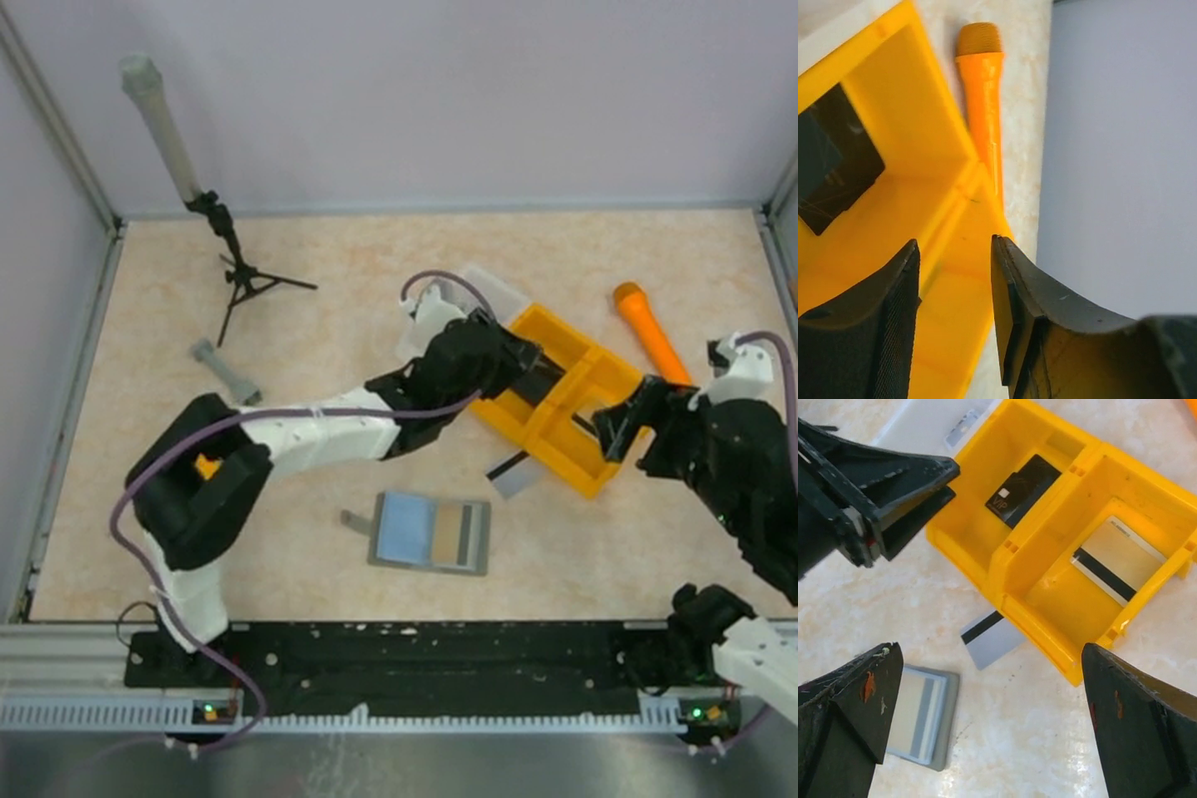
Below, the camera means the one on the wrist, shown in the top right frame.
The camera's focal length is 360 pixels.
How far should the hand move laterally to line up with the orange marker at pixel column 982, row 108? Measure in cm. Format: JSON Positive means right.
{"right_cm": 2.3}

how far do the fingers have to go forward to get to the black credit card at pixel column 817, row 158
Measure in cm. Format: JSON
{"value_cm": 9.4}

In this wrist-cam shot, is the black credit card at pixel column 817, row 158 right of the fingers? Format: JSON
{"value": false}

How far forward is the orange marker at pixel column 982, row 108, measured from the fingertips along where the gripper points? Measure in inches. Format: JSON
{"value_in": 8.9}

